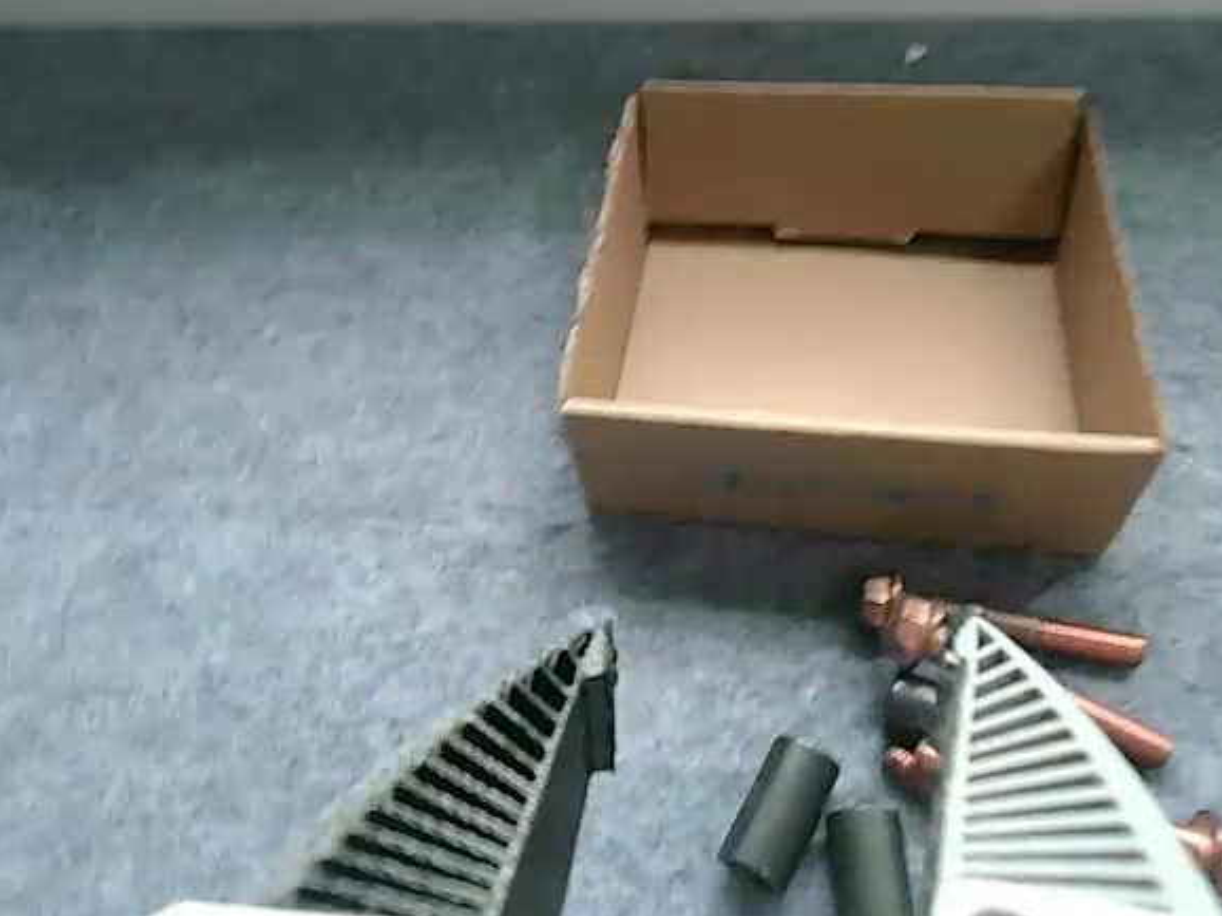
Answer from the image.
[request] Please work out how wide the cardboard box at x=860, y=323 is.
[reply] approximately 6.1 inches
